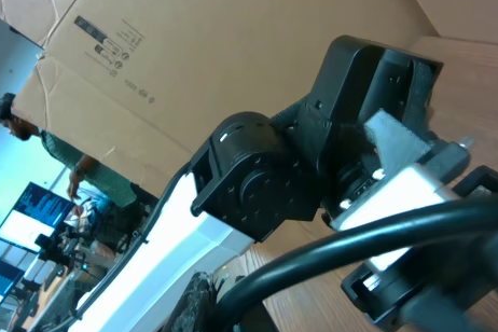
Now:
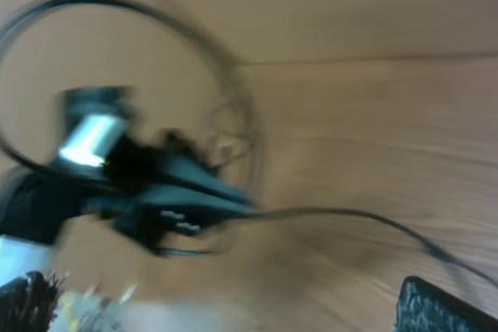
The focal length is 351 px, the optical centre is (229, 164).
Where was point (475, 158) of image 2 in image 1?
out of view
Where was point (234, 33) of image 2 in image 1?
[437, 1]
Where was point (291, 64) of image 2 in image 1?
out of view
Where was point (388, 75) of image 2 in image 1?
out of view
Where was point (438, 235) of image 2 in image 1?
out of view
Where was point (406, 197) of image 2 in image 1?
out of view
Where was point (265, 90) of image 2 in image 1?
[452, 75]
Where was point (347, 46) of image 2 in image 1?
out of view
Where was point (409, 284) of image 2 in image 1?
on the gripper
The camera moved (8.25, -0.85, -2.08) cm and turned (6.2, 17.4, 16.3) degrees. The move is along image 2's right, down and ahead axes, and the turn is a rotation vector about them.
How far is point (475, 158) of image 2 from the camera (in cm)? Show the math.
Same point in image 1: out of view, so can't triangulate
Estimated depth ~ 48.0 cm
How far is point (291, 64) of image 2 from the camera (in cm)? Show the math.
Same point in image 1: out of view, so can't triangulate
Estimated depth ~ 85.2 cm
